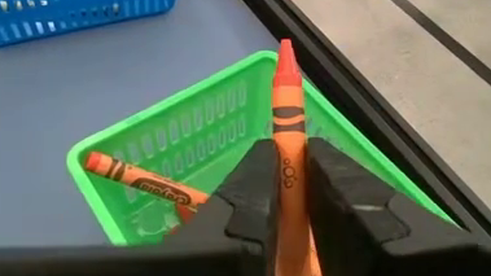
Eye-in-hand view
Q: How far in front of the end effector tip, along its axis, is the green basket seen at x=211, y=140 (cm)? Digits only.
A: 11
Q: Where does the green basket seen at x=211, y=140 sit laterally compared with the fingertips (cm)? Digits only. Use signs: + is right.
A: -3
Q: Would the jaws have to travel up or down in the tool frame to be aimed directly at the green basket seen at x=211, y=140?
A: down
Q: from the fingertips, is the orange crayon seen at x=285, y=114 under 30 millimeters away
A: Yep
